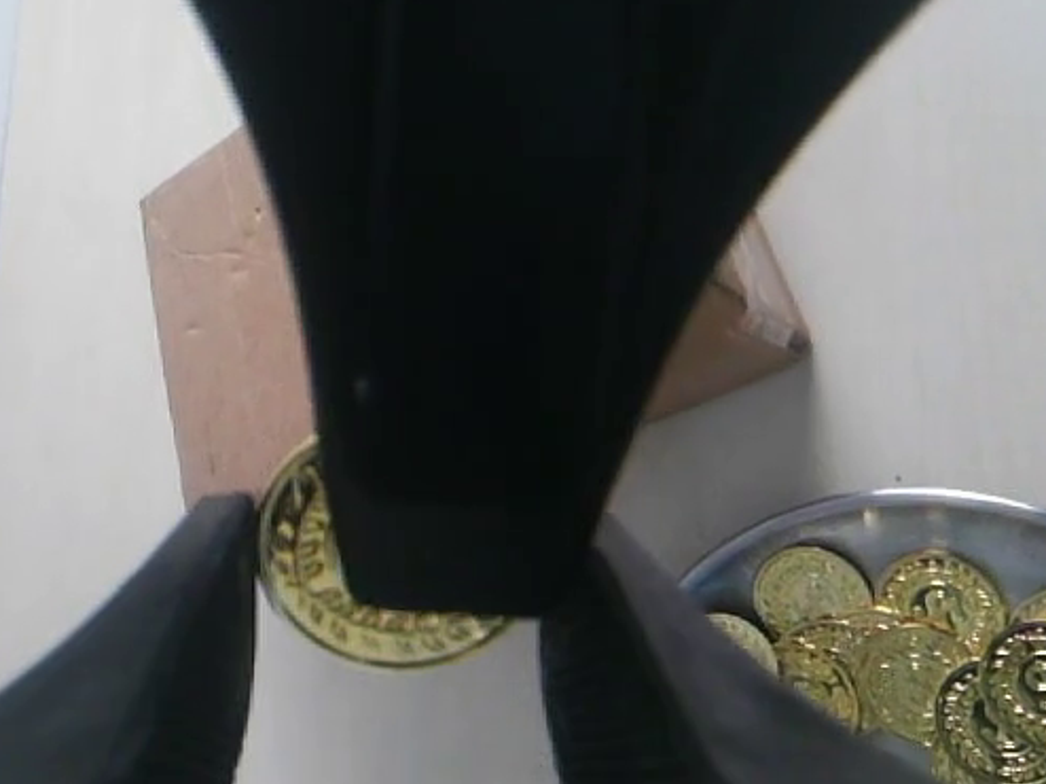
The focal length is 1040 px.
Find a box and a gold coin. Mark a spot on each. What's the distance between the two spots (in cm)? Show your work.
Box: pixel (231, 352), depth ≈ 36.2 cm
Gold coin: pixel (807, 581), depth ≈ 32.6 cm
Offset across the image ≈ 19.8 cm
Depth offset = 36.2 - 32.6 = 3.6 cm
Distance = √(offset across the image² + depth offset²) = √(19.8² + 3.6²) = 20.1 cm
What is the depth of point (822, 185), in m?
0.360
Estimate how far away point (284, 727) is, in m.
0.444
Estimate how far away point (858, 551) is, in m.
0.321
